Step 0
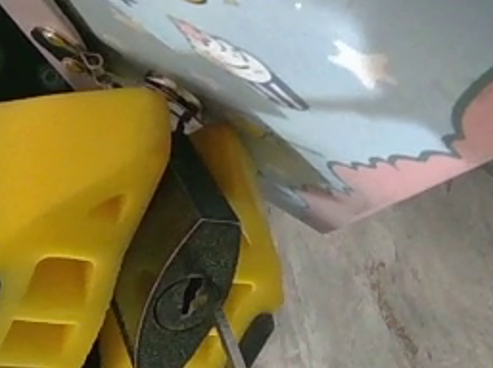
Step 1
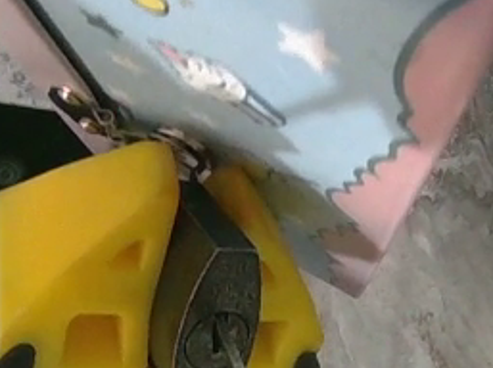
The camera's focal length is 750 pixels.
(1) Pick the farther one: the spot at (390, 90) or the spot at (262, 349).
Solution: the spot at (262, 349)
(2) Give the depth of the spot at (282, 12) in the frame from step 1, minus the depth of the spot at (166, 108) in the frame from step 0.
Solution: -4.7 centimetres
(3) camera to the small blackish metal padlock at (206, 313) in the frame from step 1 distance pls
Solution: roughly 11.7 centimetres
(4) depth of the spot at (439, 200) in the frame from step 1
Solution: roughly 31.6 centimetres
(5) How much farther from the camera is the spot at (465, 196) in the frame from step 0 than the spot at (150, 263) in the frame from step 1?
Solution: 13.7 centimetres
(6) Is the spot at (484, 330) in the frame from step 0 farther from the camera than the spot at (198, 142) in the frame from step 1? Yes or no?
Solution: yes
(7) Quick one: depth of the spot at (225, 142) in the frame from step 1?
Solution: roughly 11.9 centimetres
